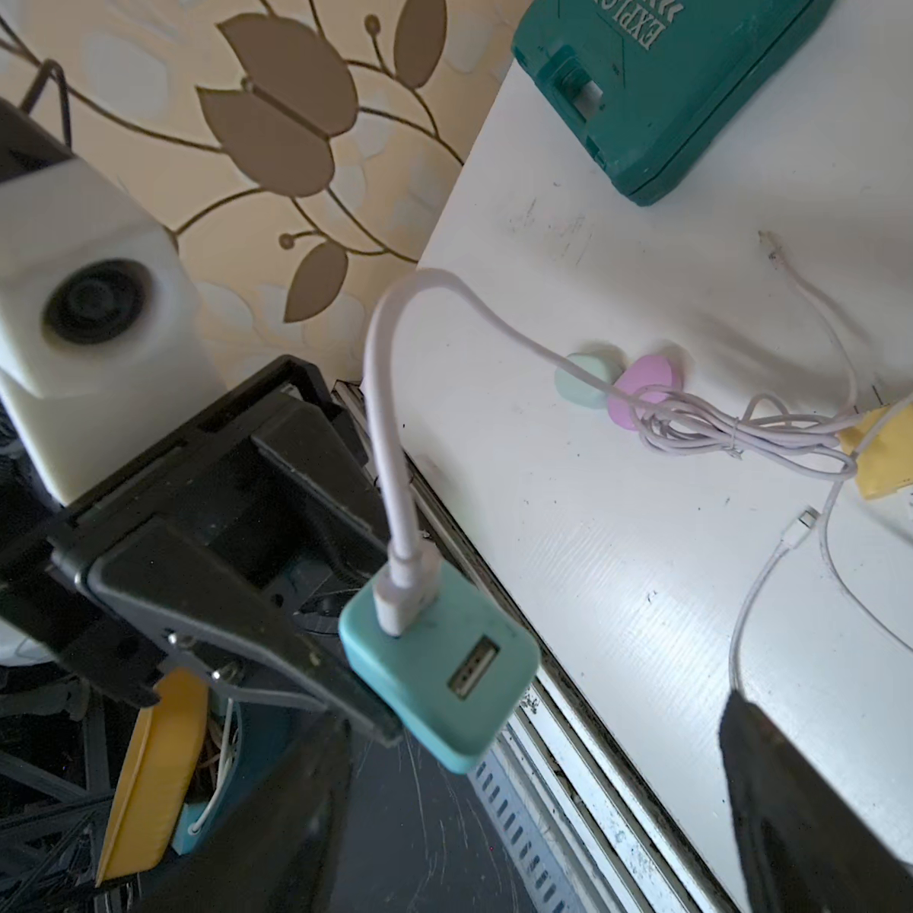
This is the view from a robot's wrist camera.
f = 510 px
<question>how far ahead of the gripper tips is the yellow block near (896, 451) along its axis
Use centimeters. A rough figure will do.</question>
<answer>roughly 19 centimeters</answer>
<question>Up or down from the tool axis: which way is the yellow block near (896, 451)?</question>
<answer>down</answer>
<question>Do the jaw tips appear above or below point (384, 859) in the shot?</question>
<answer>above</answer>
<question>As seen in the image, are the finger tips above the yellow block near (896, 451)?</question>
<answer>no</answer>
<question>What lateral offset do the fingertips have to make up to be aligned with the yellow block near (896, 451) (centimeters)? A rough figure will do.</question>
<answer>right 20 centimeters</answer>
